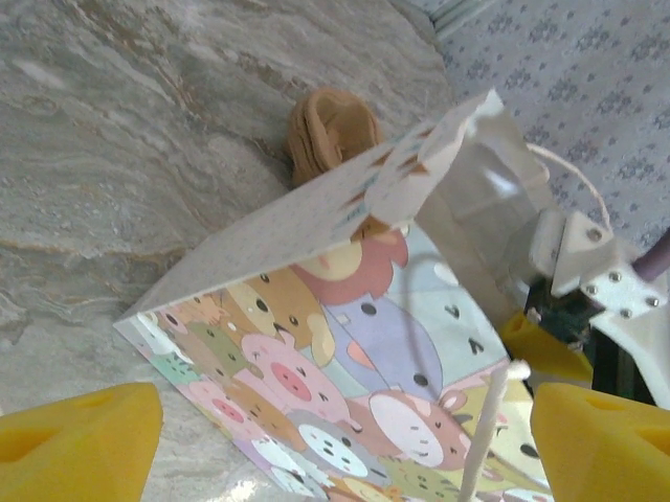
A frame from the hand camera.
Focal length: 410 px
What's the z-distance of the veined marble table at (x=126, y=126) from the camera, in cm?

roughly 34 centimetres

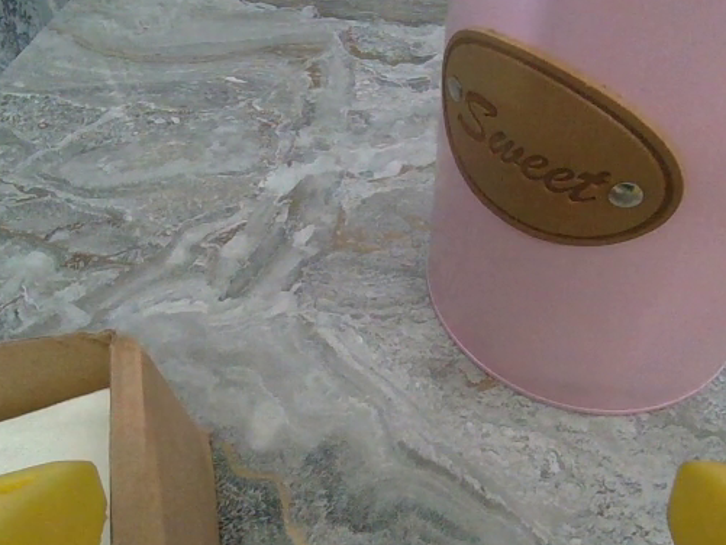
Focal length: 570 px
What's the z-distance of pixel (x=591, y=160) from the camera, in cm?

roughly 10 centimetres

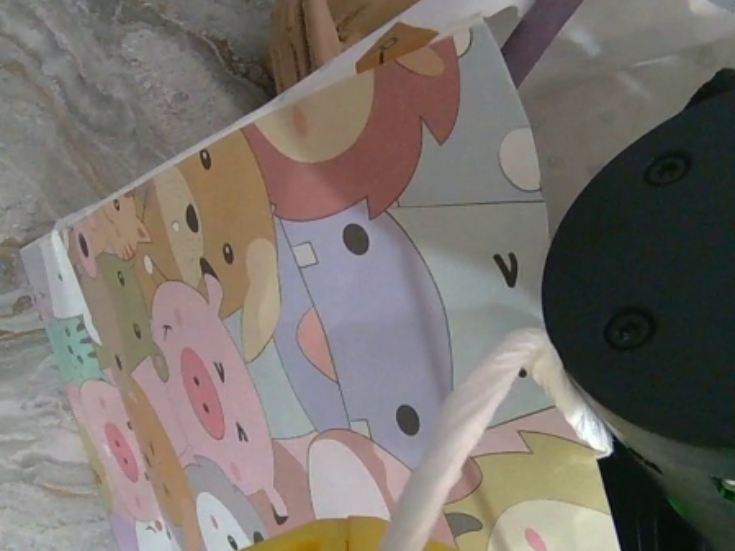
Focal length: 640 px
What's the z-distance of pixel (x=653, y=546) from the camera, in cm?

roughly 14 centimetres

